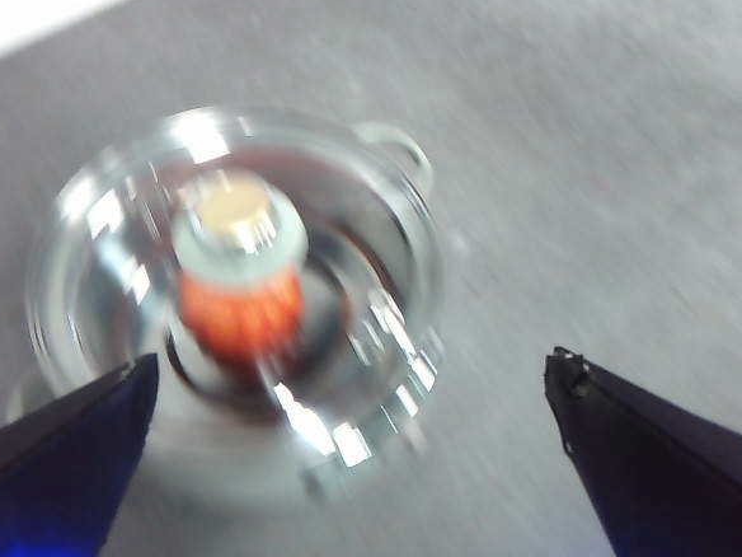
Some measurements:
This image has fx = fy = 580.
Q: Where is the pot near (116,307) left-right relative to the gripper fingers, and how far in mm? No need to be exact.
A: left: 157 millimetres
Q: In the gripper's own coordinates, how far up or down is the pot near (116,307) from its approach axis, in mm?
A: down: 95 millimetres
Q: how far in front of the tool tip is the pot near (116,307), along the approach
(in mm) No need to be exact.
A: approximately 229 millimetres
